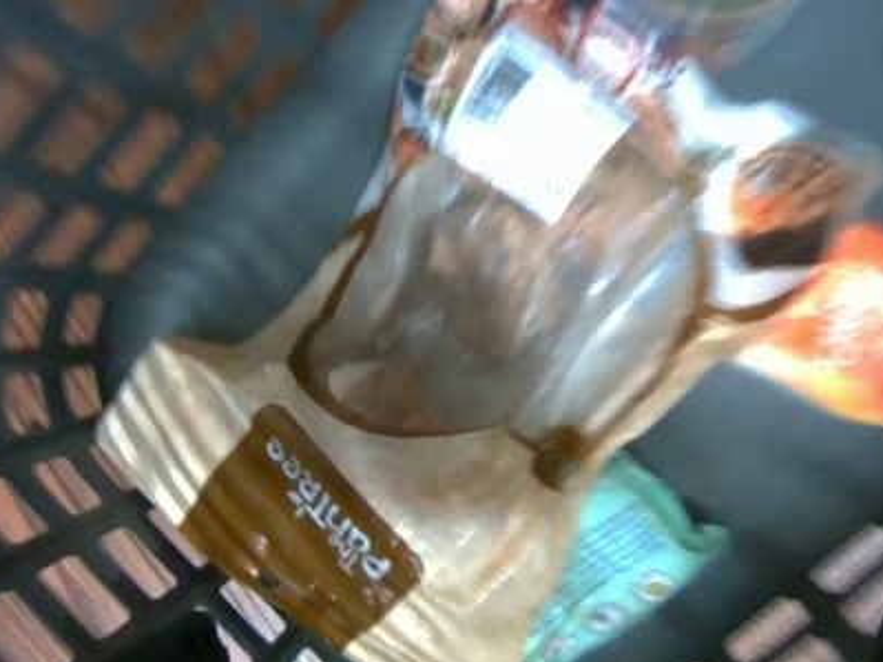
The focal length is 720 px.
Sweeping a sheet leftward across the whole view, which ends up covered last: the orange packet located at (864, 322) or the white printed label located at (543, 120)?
the white printed label
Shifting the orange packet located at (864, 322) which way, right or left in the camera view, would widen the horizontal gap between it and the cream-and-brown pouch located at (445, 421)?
right
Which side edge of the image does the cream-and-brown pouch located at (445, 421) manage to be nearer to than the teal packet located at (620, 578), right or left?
left
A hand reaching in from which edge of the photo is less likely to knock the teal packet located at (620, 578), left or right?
left
